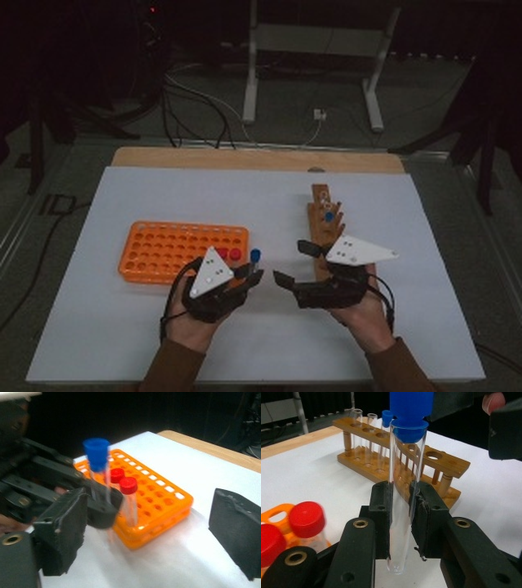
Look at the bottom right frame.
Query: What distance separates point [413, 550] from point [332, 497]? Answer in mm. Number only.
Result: 153
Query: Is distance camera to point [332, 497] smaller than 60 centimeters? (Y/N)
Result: Y
